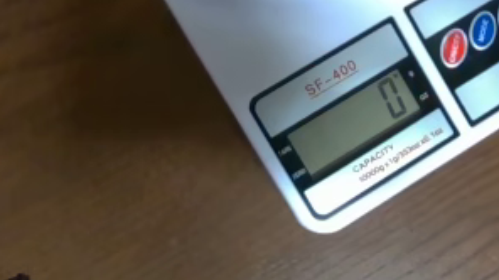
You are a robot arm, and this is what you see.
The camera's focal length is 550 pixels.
**Planning a pinch grasp on the display near <370, 113>: how wide is it?**
Approx. 0.019 m.

**What does the display near <370, 113> measure lengthwise?**
Approx. 0.051 m.

**How far do you reckon the small kitchen scale near <385, 37> is from the display near <370, 113>?**
Approx. 0.031 m.

**Can you tell how far the display near <370, 113> is from the camera?**
Approx. 0.216 m.

